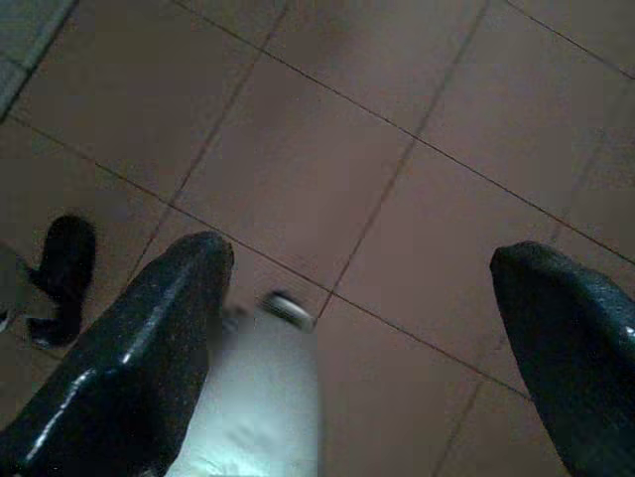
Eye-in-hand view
* **estimated depth of the surface at <178, 258>:** 0.077 m
* **closer: the surface at <165, 358> or the surface at <107, 200>:** The surface at <165, 358>
* **the surface at <16, 123> depth (from camera):** 0.600 m
* **the surface at <91, 229> depth (from camera):** 0.619 m
* **farther from lens, the surface at <77, 20> or the surface at <589, 176>:** The surface at <589, 176>
* **the surface at <77, 20> to the surface at <16, 123> straight line:** 0.181 m
